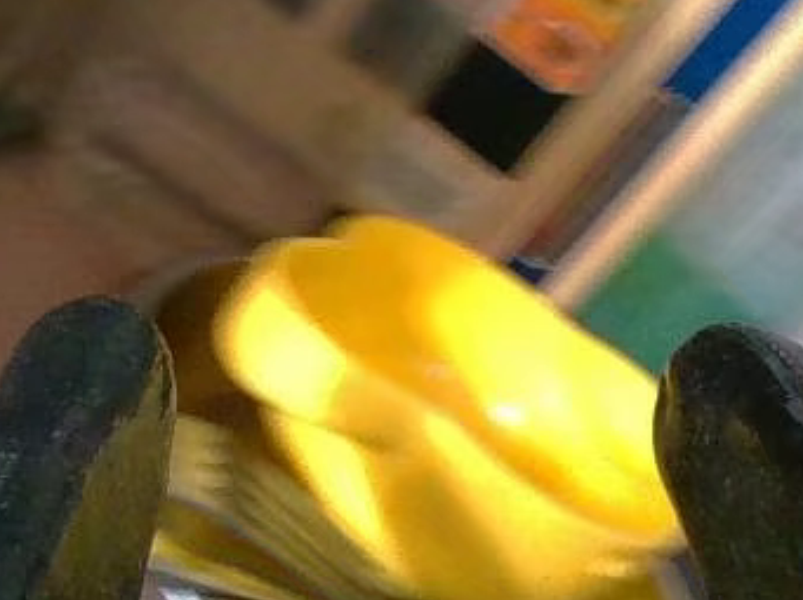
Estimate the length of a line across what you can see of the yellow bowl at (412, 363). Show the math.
Actual span ≈ 9.6 cm
Edge pixels: (296, 240), (612, 577)
Apparent span = sqrt((612 - 296)^2 + (577 - 240)^2) = 462 px
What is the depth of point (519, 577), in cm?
19.3
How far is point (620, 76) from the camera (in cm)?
29.2
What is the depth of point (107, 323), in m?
0.094
